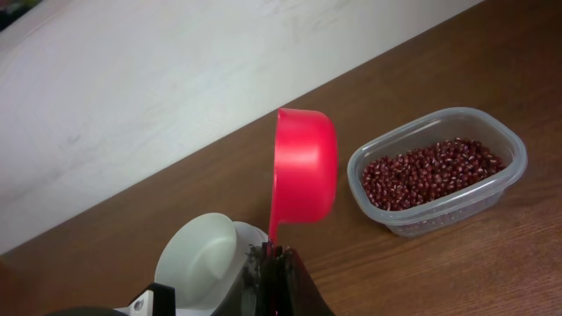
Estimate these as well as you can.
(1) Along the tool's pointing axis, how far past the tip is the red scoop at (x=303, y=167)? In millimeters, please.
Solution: 10 millimeters
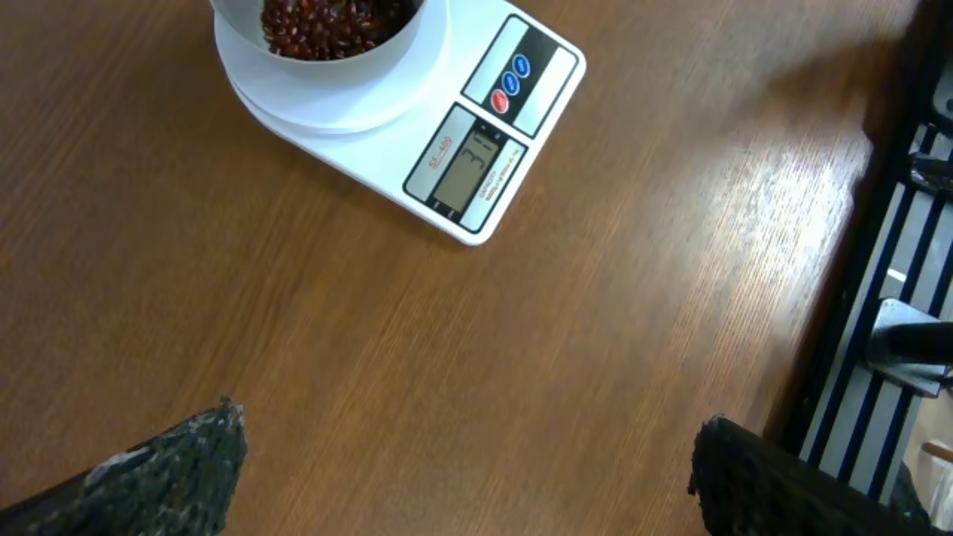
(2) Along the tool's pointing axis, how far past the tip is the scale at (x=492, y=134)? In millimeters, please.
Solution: 244 millimeters
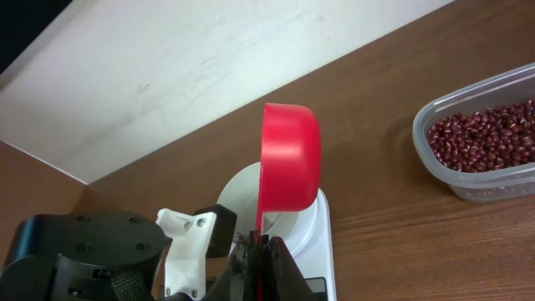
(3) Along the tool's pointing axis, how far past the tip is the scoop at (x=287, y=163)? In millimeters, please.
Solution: 25 millimeters
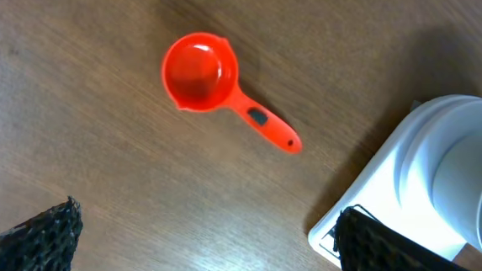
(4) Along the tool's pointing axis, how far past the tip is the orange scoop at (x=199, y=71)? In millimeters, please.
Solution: 152 millimeters
